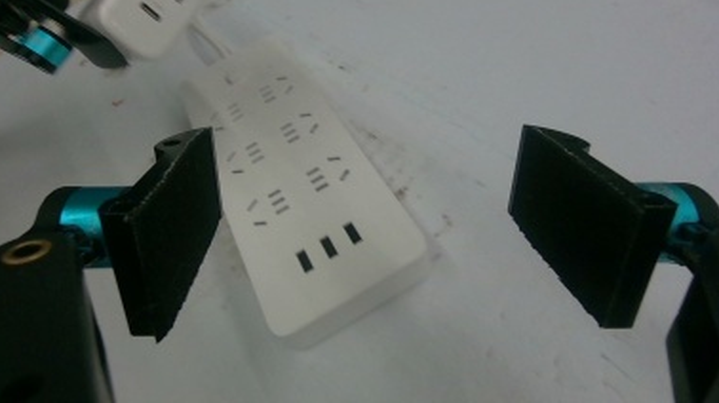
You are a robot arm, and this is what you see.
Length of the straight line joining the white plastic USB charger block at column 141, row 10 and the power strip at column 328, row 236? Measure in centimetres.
13.0 cm
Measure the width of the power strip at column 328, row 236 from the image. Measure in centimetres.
8.4 cm
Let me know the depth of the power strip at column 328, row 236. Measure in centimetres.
21.1 cm
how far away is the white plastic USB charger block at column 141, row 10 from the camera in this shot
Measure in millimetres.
154 mm
